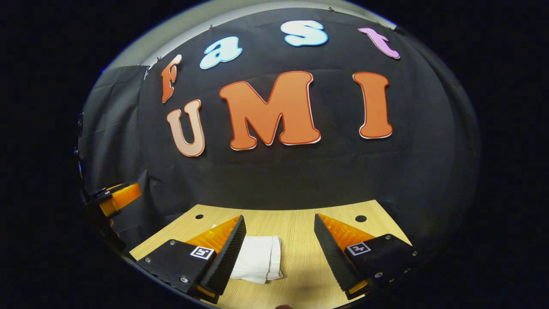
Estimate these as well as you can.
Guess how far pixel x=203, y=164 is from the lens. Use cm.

61.8 cm

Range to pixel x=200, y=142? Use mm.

573 mm

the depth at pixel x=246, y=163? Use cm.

57.6 cm

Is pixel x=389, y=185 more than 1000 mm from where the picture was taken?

no

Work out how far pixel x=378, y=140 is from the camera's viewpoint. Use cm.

44.9 cm

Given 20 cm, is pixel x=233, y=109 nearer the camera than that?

no

